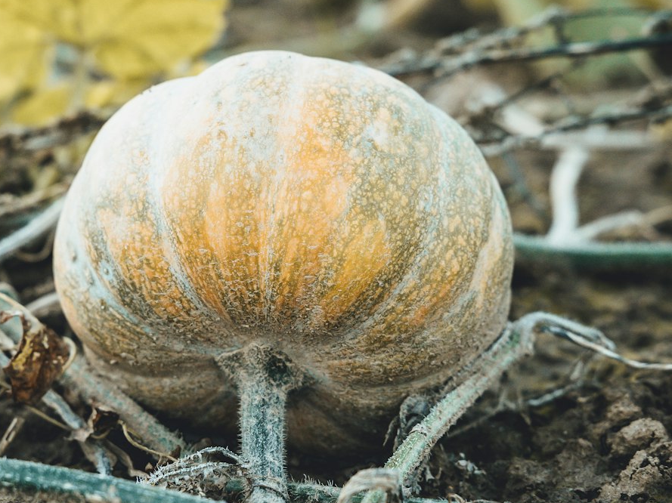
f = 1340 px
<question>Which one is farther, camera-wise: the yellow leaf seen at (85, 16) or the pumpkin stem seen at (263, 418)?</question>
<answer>the yellow leaf</answer>
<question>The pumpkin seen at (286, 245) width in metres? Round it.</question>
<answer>about 0.23 m</answer>
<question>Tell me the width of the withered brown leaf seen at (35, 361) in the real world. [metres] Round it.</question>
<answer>about 0.03 m</answer>
